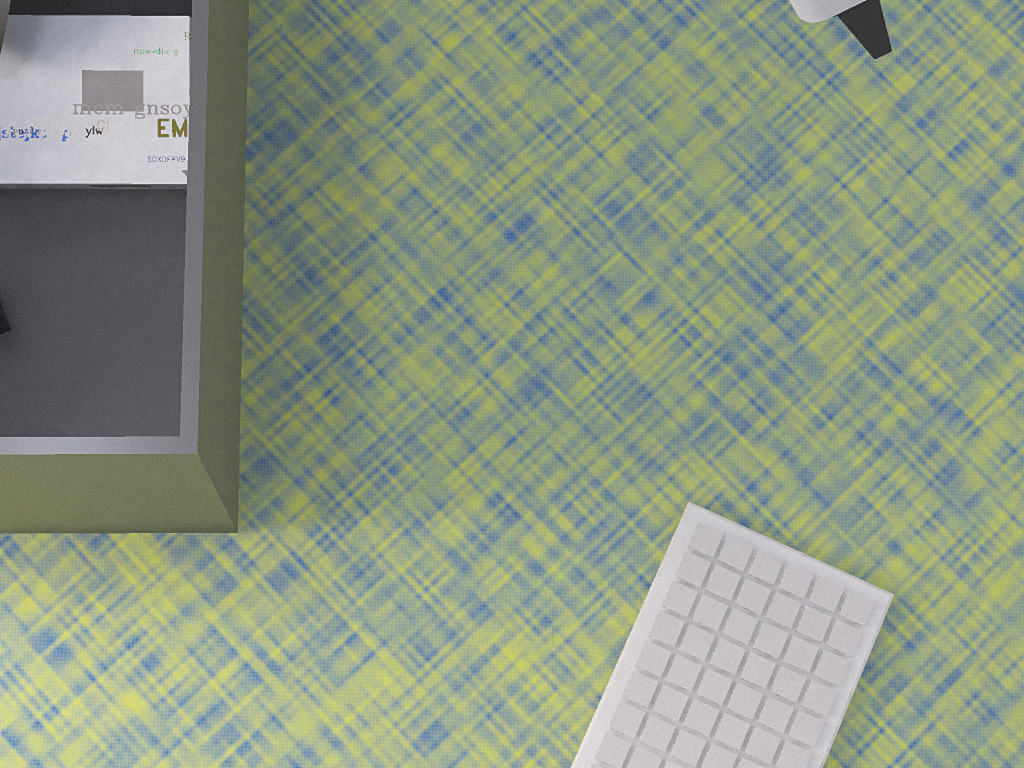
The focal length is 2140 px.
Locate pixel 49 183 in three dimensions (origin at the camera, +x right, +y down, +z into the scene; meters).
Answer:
(-0.266, -0.115, 1.228)

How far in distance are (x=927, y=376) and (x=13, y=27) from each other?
0.574 meters

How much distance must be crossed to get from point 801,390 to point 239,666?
0.370 m

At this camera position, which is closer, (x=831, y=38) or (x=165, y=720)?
(x=165, y=720)

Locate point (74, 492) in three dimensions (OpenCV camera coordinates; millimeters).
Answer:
(-230, 57, 1123)

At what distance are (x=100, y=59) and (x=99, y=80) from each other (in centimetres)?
1.2

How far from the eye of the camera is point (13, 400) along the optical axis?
125.7 cm

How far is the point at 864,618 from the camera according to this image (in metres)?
1.229

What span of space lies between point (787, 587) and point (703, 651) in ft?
0.203

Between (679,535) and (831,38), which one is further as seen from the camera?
(831,38)

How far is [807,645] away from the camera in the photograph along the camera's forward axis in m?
1.224

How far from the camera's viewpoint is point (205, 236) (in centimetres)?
107.0

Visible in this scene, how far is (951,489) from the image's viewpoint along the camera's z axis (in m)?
1.267

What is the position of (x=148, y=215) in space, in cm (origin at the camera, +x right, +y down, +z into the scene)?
(-21.9, -10.2, 128.7)

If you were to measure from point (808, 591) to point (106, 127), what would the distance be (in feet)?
1.591

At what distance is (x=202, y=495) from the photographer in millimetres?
1134

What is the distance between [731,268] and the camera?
129.5 cm

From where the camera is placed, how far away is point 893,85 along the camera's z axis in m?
1.328

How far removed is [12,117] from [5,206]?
0.078 m

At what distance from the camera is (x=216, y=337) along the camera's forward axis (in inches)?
44.26
